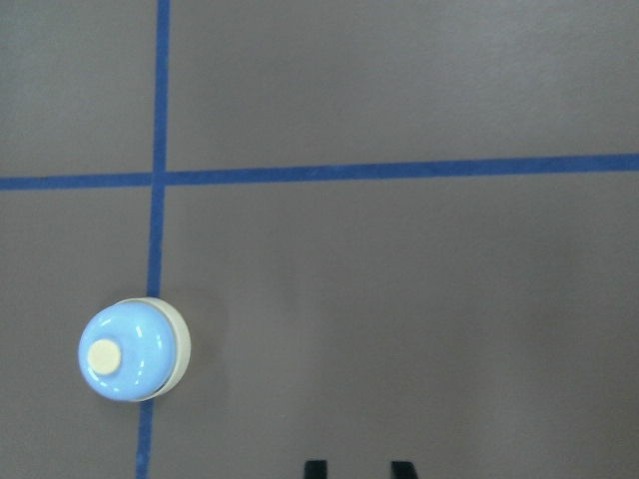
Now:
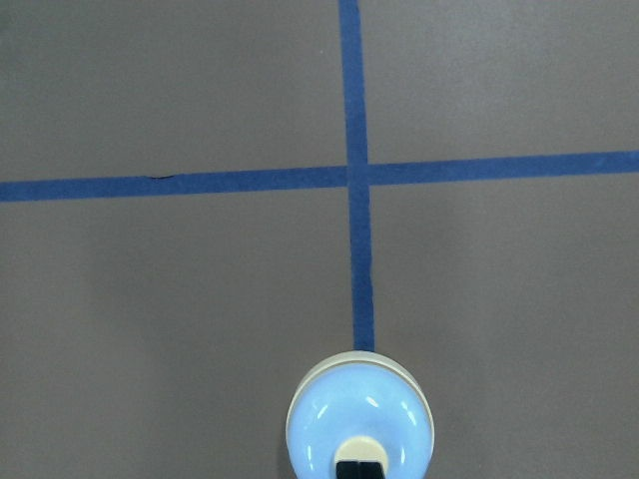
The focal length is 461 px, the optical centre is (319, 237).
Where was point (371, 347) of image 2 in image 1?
[157, 294]
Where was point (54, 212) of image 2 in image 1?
out of view
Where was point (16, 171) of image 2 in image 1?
out of view
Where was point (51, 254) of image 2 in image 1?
out of view
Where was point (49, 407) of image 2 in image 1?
out of view
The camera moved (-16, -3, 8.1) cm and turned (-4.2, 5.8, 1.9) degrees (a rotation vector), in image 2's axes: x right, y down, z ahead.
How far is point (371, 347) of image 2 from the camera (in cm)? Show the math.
Same point in image 1: (157, 294)
Lens distortion: small
With the camera's turn undone = (157, 294) rotated by (4.2, -5.8, -1.9) degrees = (105, 268)
Disparity in x = 105 - 371 = -266 px
Pixels from centre = 105 - 319 = -214 px
Depth = (focal length · move right - pixels from centre · move ahead) / disparity = (461 · (-16) - (-214) · 8.1) / (-266) = (-7376 - (-1733.4)) / (-266) = -5642.6 / (-266) = 21.2 cm
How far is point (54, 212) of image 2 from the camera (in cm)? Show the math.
Same point in image 1: out of view, so can't triangulate
Depth by eye ≈ 22.5 cm
